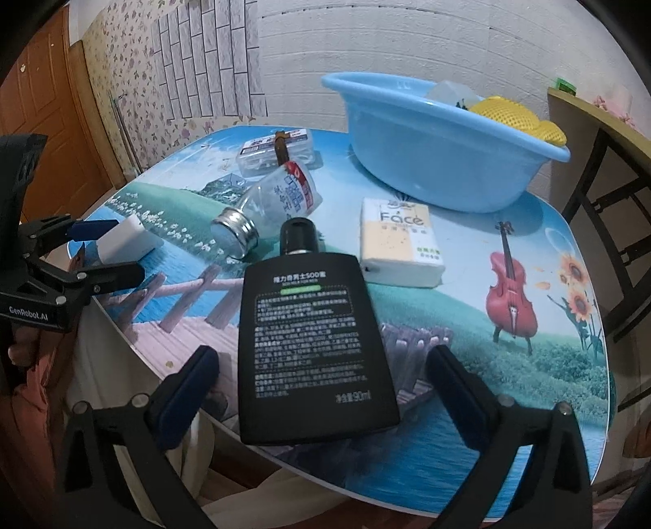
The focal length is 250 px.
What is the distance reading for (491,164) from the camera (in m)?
0.132

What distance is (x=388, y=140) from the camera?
16.3 cm

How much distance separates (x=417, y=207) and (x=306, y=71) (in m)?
0.745

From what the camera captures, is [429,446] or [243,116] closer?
[429,446]

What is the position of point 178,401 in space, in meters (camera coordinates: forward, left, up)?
(0.069, 0.050, -0.044)

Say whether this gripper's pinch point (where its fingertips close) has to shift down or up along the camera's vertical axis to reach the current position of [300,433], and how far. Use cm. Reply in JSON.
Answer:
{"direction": "down", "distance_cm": 1.9}

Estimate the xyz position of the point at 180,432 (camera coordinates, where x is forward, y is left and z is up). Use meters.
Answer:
(0.064, 0.050, -0.055)

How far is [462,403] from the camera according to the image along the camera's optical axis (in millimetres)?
70

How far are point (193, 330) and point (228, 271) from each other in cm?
4.5

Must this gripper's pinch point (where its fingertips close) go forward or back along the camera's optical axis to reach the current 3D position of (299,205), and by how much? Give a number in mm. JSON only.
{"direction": "forward", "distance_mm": 40}

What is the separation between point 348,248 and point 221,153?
0.250 m

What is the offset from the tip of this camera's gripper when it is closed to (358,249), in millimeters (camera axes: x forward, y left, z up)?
(35, -23, 53)

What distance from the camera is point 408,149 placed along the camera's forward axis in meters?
0.157

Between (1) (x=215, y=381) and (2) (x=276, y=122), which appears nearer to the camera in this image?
(1) (x=215, y=381)

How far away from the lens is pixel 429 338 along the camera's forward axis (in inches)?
4.78

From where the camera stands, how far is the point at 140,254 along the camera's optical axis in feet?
0.522

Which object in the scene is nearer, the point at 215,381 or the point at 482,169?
the point at 215,381

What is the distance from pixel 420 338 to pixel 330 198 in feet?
0.446

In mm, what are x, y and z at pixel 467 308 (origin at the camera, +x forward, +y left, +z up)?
(132, -88, -20)

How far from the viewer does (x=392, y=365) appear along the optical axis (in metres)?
0.113

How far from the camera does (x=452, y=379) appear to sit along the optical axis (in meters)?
0.079

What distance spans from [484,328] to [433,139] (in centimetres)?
12.4

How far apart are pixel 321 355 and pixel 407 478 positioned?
0.070 metres

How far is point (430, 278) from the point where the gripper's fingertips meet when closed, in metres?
0.070

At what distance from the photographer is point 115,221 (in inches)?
7.05

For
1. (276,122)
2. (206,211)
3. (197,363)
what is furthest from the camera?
(276,122)

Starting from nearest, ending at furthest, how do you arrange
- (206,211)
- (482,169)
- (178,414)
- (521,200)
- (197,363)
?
(178,414), (197,363), (482,169), (206,211), (521,200)
